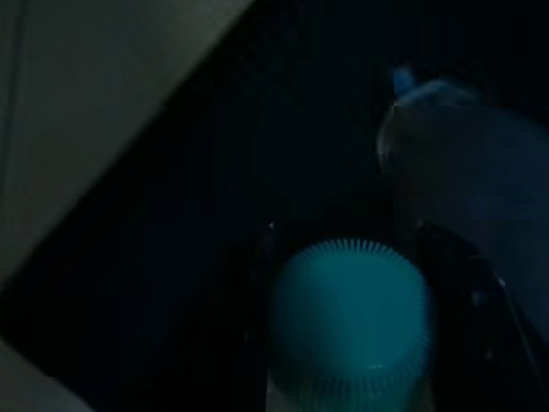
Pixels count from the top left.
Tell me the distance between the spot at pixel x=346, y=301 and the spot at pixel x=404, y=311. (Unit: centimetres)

1 cm or so.

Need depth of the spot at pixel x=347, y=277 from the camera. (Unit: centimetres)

Maybe 9 cm.

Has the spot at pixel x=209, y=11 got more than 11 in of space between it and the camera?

Yes.

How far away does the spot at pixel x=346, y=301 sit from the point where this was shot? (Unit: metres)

The spot at pixel x=346, y=301 sits about 0.09 m away.

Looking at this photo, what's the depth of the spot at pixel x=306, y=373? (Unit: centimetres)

About 8 cm.

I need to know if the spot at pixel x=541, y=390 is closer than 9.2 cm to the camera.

Yes.

